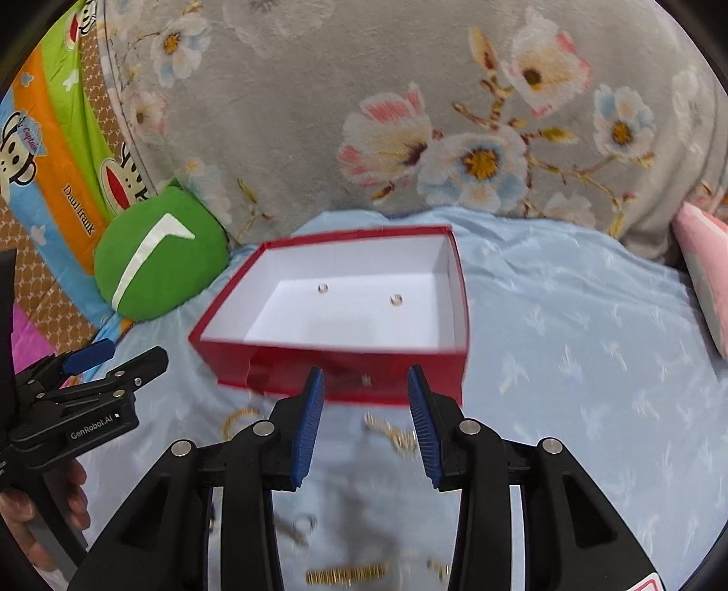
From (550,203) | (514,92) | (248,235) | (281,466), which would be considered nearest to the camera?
(281,466)

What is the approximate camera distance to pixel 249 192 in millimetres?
541

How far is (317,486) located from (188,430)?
19.9cm

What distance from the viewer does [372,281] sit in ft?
1.561

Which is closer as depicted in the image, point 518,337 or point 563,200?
point 518,337

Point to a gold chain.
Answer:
(391,432)

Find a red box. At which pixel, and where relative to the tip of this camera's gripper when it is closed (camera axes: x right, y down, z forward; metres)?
(338, 377), offset (-0.029, 0.037, 0.150)

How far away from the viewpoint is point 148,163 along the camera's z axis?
48.5cm

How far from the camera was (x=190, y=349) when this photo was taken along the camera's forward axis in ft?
1.380

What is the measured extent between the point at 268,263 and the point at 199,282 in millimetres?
220

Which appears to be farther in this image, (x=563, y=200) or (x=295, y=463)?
(x=563, y=200)

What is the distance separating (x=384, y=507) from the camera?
20.8 cm

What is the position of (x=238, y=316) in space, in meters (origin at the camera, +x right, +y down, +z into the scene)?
(-0.199, 0.017, 0.407)

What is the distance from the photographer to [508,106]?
0.330 metres

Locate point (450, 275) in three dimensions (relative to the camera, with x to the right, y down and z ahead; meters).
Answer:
(0.129, -0.045, 0.415)

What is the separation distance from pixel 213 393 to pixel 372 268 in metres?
0.324

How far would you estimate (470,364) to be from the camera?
0.321m

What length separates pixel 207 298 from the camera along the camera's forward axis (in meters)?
0.531

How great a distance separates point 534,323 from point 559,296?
0.272ft
